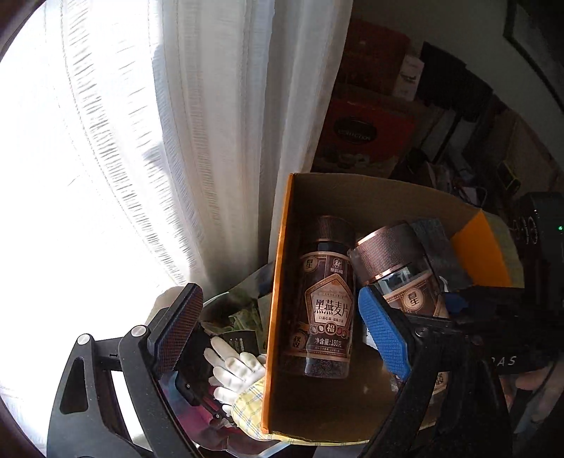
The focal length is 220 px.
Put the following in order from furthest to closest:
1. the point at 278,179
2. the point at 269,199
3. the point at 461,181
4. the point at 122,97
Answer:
the point at 461,181, the point at 269,199, the point at 278,179, the point at 122,97

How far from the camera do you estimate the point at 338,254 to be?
197 millimetres

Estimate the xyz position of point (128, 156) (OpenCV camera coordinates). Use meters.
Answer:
(-0.108, -0.050, 0.121)

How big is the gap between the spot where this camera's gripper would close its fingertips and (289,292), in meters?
0.061

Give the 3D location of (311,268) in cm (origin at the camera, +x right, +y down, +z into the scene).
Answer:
(2.8, 3.7, 19.1)

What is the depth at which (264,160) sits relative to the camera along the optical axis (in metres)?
0.279

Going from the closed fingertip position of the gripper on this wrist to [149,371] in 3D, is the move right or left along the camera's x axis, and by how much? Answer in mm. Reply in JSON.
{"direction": "left", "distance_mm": 42}

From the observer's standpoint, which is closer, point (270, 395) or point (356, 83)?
point (270, 395)

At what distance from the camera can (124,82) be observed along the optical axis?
0.267 ft

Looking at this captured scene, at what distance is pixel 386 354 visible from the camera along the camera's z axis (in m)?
0.074

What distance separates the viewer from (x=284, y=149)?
0.832ft

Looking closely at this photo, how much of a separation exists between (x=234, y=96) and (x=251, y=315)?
0.461 meters

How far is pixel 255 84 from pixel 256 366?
41.1cm

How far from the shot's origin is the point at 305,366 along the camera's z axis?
0.140 m

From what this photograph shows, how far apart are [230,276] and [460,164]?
44.26 inches

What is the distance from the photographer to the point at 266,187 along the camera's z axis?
329mm

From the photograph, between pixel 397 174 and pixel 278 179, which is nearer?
pixel 278 179

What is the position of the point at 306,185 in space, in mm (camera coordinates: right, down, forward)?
(30, -46, 241)

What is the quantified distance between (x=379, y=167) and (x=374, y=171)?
0.022 metres

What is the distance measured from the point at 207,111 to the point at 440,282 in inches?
12.03

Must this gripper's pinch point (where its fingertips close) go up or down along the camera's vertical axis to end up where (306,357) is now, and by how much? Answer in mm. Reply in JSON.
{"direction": "down", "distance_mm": 65}

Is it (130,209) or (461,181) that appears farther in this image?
(461,181)

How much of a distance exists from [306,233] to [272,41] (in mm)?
195

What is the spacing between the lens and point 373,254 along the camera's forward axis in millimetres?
181

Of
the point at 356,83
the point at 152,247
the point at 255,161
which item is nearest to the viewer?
the point at 152,247

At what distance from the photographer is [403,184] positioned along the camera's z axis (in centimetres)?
23.4

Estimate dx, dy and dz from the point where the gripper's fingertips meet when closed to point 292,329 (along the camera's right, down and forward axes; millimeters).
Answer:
(11, 49, 33)
